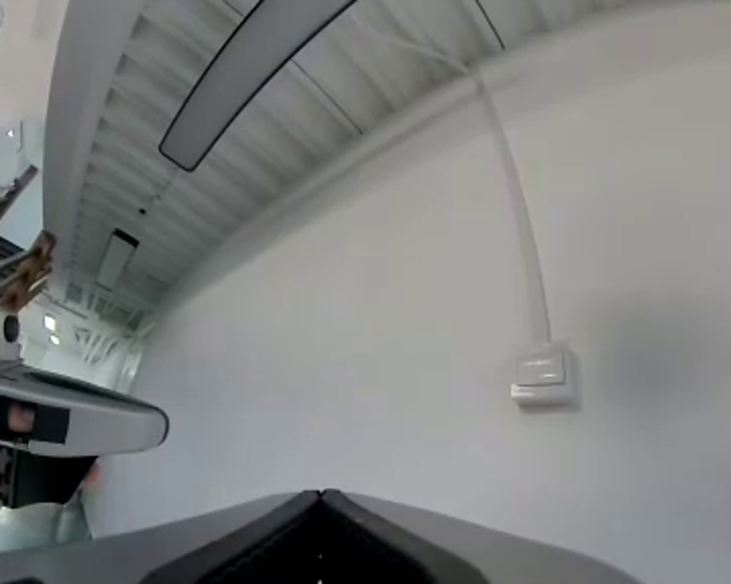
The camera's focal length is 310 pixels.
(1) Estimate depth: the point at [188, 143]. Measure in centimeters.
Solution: It's 112.7 cm away.
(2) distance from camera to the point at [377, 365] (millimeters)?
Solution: 638 mm, roughly.
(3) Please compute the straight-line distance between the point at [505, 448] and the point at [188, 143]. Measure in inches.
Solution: Roughly 57.3 in.
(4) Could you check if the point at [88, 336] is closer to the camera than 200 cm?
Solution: No
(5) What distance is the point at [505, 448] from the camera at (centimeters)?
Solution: Roughly 40.0 cm from the viewpoint.
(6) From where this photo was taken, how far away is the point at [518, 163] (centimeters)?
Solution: Around 68.3 cm.
